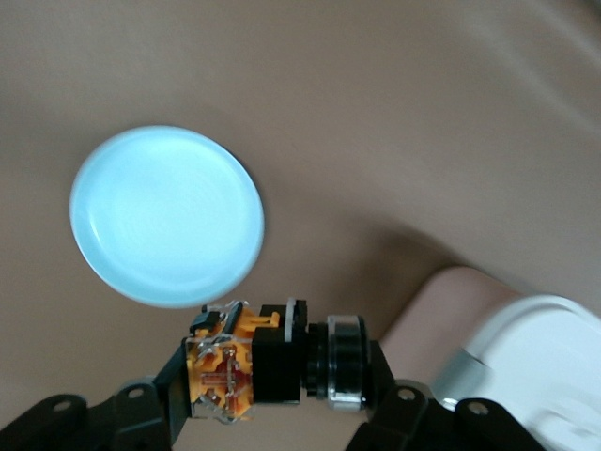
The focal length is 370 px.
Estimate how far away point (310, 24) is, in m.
0.352
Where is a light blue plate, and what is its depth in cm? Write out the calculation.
Pixel: (167, 210)
Edge pixels: (97, 148), (235, 285)
Apparent size = √((235 - 97)² + (285 - 148)²) = 194 px
Actual size ≈ 19.3 cm
Distance = focal length × actual size / apparent size = 370 × 19.3 / 194 = 36.8 cm
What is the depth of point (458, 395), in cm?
30.8
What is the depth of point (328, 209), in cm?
40.9
